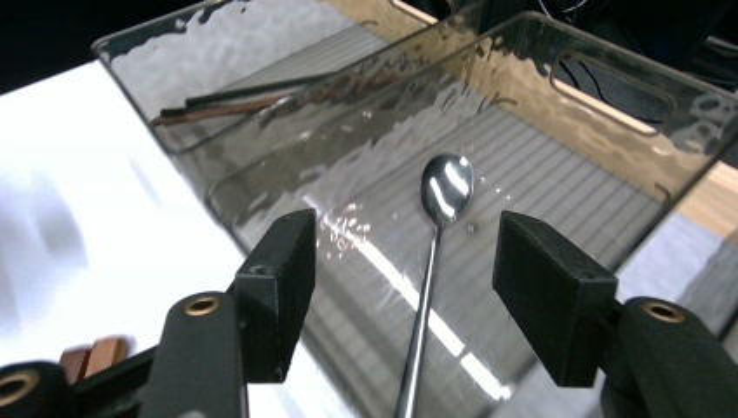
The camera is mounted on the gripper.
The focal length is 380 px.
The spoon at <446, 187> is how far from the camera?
approximately 9.9 in
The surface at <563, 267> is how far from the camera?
approximately 2.9 in
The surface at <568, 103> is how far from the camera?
approximately 11.3 in
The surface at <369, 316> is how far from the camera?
approximately 8.7 in
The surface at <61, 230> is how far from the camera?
approximately 10.7 in
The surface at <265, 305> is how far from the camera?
approximately 2.8 in
